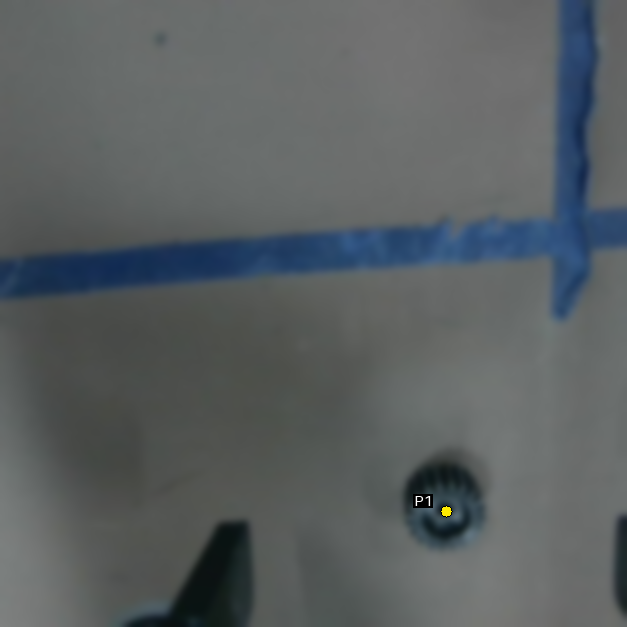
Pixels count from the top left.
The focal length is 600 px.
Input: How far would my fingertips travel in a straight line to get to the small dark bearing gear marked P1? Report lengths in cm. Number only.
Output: 1.1
